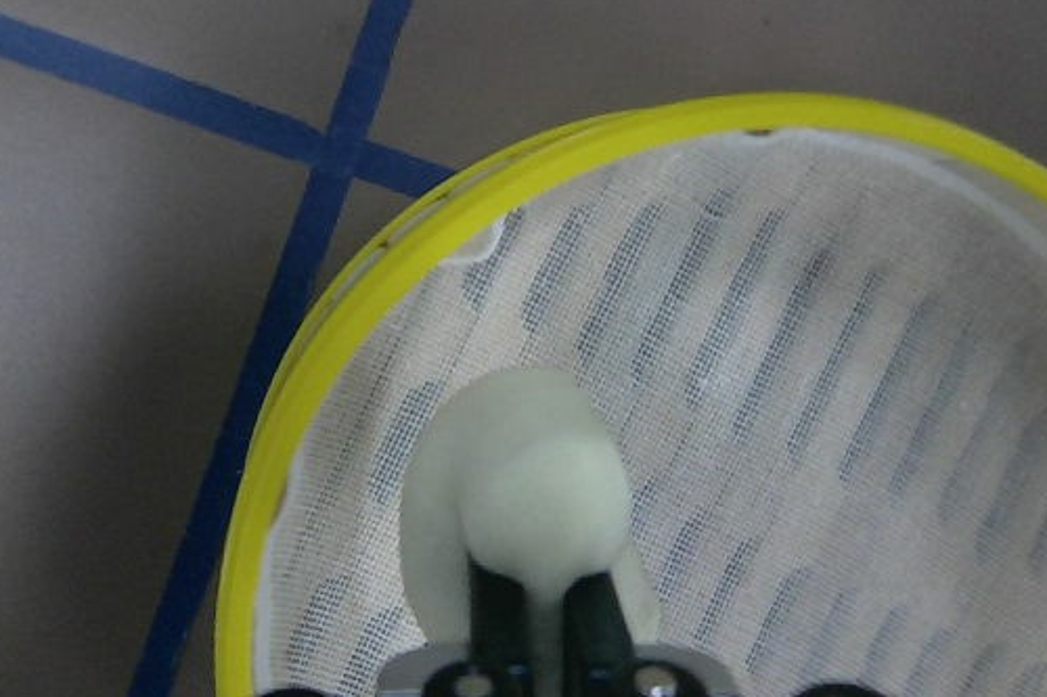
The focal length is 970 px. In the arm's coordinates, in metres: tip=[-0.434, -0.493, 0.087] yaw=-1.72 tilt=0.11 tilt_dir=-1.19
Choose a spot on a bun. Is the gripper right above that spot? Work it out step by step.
Bun: at (528, 484)
Where the gripper would land: (475, 466)
Offset right in the image ≈ -0.003 m
Offset up in the image ≈ 0.024 m
Image right, in the arm's axes = (cos(yaw), sin(yaw)) = (cos(-1.72), sin(-1.72)) = (-0.149, -0.989)
Image up, in the arm's axes = (-sin(yaw), cos(yaw)) = (0.989, -0.149)
Move = offset right × image right + offset up × image up = -0.003 × (-0.149, -0.989) + 0.024 × (0.989, -0.149) = (0.024, -0.001) m
Target = tip + move = (-0.434, -0.493) + (0.024, -0.001) = (-0.410, -0.494) m
Length of the move = √(0.024² + (-0.001)²) = 0.024 m
Lined up (within 0.02 m)? 0.024 ≥ 0.02, so no
